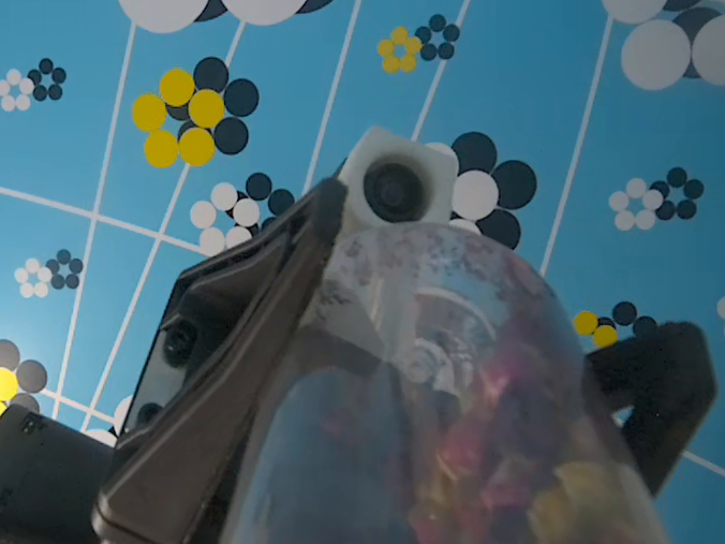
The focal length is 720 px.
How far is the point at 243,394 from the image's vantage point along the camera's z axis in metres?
0.145

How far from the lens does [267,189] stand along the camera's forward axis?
1.897ft

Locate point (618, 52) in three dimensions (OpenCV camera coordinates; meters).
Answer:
(0.172, -0.149, 0.590)

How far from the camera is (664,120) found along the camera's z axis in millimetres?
600

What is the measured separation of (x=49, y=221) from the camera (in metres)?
0.562

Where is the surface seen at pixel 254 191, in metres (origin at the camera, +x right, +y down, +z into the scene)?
(-0.087, -0.061, 0.577)

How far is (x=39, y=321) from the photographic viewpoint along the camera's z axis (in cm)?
57.6

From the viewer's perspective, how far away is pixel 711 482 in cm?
63.9

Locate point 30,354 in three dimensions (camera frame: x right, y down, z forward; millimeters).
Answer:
(-285, 68, 579)

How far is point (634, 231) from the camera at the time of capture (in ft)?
2.000

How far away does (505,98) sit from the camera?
586 millimetres

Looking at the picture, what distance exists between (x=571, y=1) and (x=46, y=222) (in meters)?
0.428

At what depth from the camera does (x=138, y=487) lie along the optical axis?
15.0cm

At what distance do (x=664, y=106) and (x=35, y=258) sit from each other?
0.490 metres

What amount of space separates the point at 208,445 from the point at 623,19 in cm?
52.7

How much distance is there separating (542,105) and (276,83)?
0.194 m
